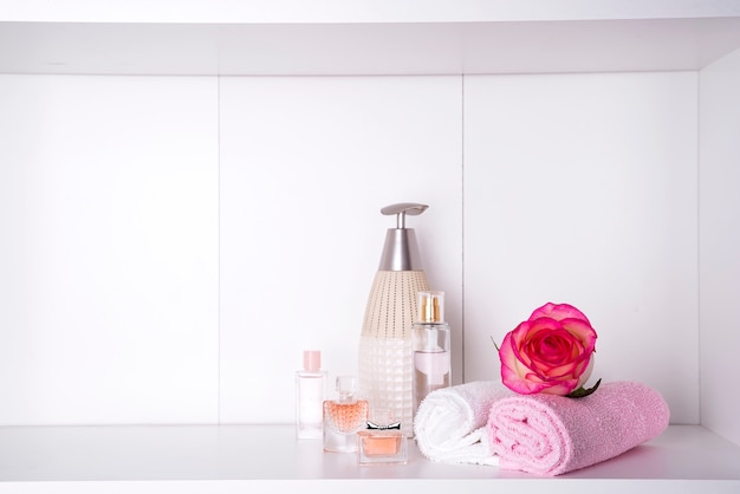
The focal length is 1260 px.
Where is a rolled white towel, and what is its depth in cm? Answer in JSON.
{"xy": [458, 423], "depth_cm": 98.2}
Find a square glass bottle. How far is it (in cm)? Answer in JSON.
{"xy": [310, 396], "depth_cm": 106.8}
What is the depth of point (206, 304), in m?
1.140
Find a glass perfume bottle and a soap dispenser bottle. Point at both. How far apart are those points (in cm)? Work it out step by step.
Glass perfume bottle: pixel (430, 346), depth ≈ 104.0 cm
Soap dispenser bottle: pixel (394, 322), depth ≈ 106.4 cm
Offset across the image ≈ 3.5 cm
Depth offset = 106.4 - 104.0 = 2.4 cm
Total distance = √(offset across the image² + depth offset²) = √(3.5² + 2.4²) = 4.2 cm
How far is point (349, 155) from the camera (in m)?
1.143
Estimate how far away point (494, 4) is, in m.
0.953
